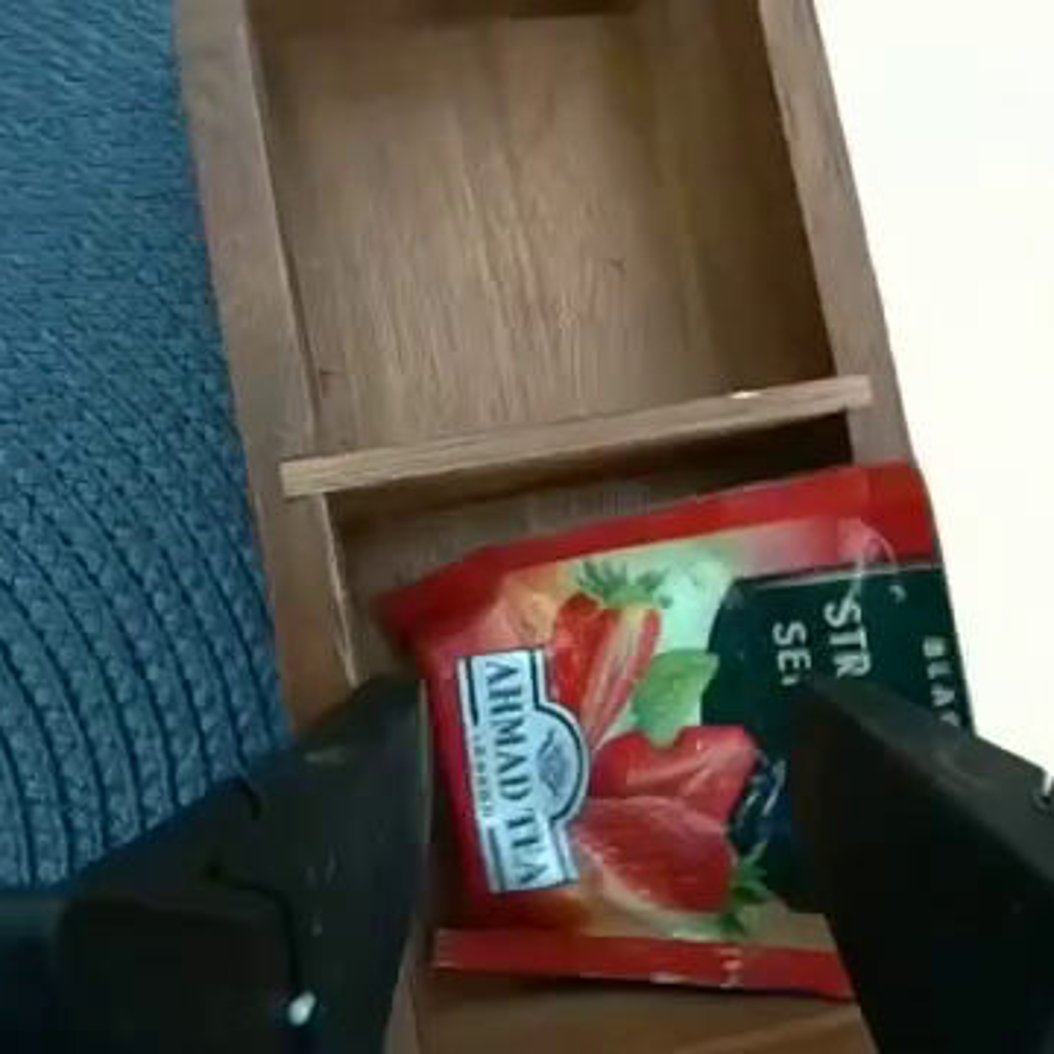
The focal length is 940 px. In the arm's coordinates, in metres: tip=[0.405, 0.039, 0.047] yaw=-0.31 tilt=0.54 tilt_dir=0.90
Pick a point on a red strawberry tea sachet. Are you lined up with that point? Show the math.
Red strawberry tea sachet: pixel (680, 745)
Where the gripper would land: (541, 683)
Error right in the picture: about 0.021 m
Error up in the picture: about -0.009 m
Picture right, in the arm's axes = (cos(yaw), sin(yaw)) = (cos(-0.31), sin(-0.31)) = (0.952, -0.305)
Picture up, in the arm's axes = (-sin(yaw), cos(yaw)) = (0.305, 0.952)
Move = error right * picture right + error up * picture up = 0.021 * (0.952, -0.305) + (-0.009) * (0.305, 0.952) = (0.017, -0.015) m
Goal = tip + move = (0.405, 0.039) + (0.017, -0.015) = (0.422, 0.024) m
Distance to move = sqrt(0.017^2 + (-0.015)^2) = 0.023 m
Lined up (within 0.02 m)? 0.023 >= 0.02, so no
